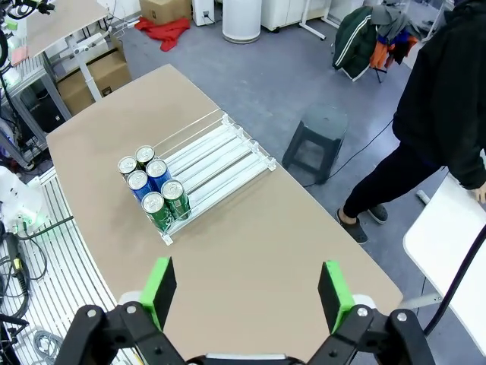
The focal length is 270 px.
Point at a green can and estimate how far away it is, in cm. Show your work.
Position in the image: (176, 198)
Edges: (167, 204), (186, 194)
Apparent size = √((186 − 167)² + (204 − 194)²) = 21 px
Physical size ≈ 5.0 cm
Depth = focal length × physical size / apparent size = 270 × 5.0 / 21 = 64.3 cm
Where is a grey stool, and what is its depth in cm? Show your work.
Position in the image: (323, 125)
Edges: (295, 130), (338, 151)
Apparent size = √((338 − 295)² + (151 − 130)²) = 48 px
Physical size ≈ 27.8 cm
Depth = focal length × physical size / apparent size = 270 × 27.8 / 48 = 156.4 cm
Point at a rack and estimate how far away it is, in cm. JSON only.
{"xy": [215, 163], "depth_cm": 79.6}
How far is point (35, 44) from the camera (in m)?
1.241
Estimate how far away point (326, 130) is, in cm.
147.1
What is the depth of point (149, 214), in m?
0.592
